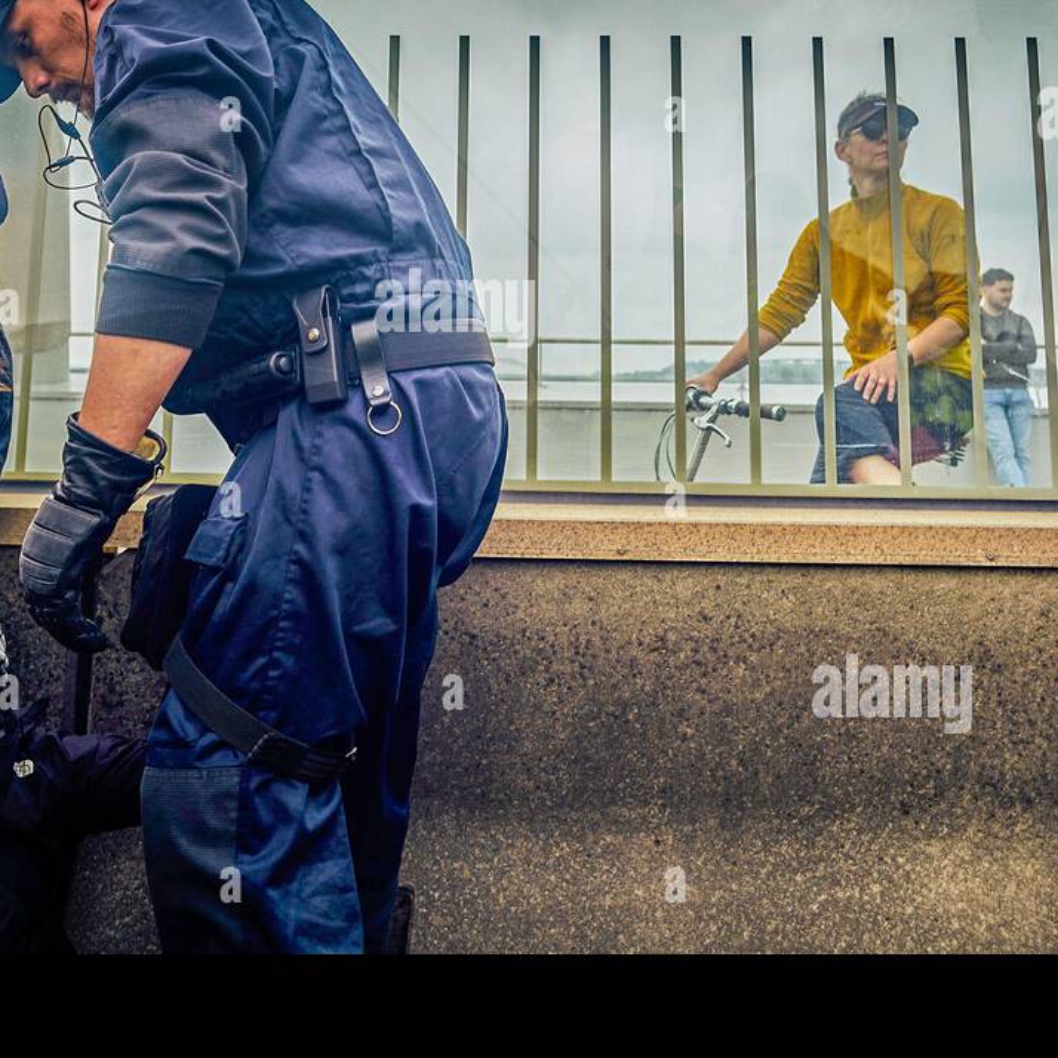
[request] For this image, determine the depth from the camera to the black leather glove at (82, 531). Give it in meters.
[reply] 1.153 m
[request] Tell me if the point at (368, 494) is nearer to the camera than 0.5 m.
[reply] no
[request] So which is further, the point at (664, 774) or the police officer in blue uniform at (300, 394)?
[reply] the point at (664, 774)
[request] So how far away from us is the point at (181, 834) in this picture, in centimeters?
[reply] 111.0 cm
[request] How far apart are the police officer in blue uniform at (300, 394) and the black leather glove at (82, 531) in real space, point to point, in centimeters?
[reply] 27.9 cm
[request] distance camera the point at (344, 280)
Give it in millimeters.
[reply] 1252 mm
